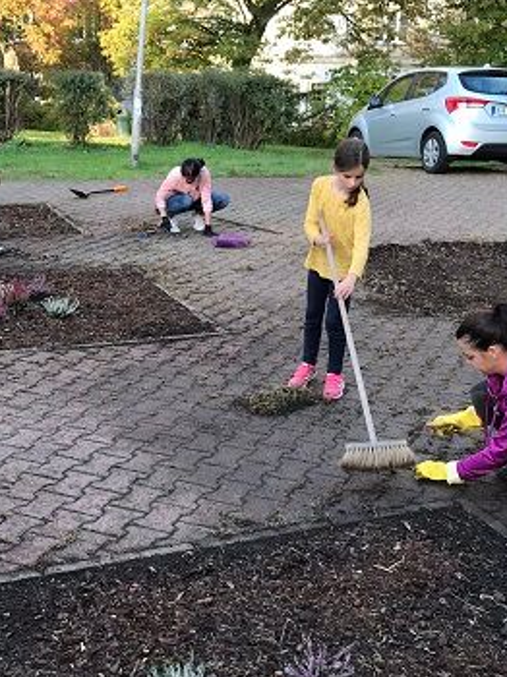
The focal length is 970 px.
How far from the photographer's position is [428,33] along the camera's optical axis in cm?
2675

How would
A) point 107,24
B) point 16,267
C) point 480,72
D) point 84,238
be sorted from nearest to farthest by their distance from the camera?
1. point 16,267
2. point 84,238
3. point 480,72
4. point 107,24

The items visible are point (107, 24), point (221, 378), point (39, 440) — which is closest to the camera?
point (39, 440)

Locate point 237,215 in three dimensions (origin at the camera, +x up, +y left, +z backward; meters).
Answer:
(1.65, 0.23, -13.13)

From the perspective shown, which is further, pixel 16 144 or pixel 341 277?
pixel 16 144

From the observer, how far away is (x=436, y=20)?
87.0 ft

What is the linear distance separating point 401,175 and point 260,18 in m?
10.9

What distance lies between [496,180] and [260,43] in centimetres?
1162

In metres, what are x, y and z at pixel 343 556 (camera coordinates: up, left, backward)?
(-0.87, -0.36, -3.91)

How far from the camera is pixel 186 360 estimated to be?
258 inches

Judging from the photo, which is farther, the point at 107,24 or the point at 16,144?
the point at 107,24

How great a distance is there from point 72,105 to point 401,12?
10459 mm

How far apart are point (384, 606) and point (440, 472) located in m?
1.12

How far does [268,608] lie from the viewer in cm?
350

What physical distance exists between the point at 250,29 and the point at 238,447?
77.2 feet

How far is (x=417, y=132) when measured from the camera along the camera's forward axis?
58.7 feet

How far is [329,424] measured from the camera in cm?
550

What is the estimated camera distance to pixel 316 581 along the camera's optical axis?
3.70m

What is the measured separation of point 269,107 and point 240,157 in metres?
2.71

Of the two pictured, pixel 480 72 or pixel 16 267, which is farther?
pixel 480 72

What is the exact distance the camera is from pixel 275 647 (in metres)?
3.27

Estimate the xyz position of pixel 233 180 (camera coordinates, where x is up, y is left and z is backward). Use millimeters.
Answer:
(2687, 356, -16686)

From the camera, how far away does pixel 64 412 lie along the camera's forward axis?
5.49 m
